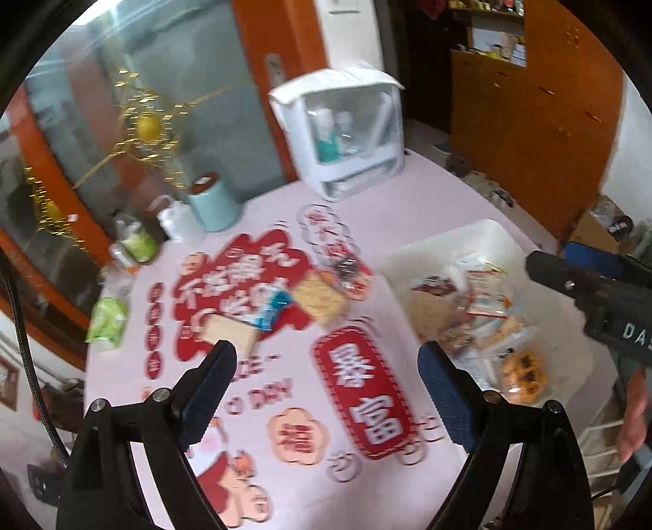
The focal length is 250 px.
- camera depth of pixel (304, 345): 387 mm
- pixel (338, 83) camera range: 398 mm
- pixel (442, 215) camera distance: 504 mm
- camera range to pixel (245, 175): 666 mm
